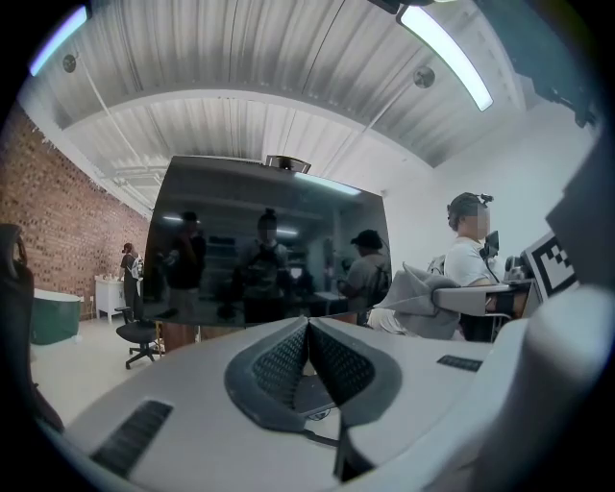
1. Any TV in view?
yes
2. What's the depth of the point at (194, 159) in this frame, in inches? Roughly is fine. Leave out the unit.
22
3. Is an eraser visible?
no
